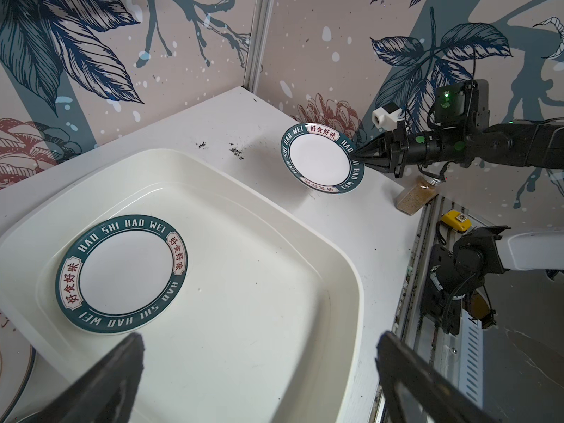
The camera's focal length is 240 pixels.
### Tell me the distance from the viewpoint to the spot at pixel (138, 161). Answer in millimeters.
The depth is 413 millimeters.

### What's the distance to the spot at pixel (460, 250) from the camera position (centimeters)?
Roughly 47.6 centimeters.

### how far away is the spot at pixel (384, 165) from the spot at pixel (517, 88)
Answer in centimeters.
Roughly 34.8 centimeters in a straight line.

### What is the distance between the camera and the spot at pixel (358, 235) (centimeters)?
57.2 centimeters from the camera.

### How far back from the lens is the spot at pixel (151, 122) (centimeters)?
Depth: 61.3 centimeters.

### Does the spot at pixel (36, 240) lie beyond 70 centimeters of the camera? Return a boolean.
False

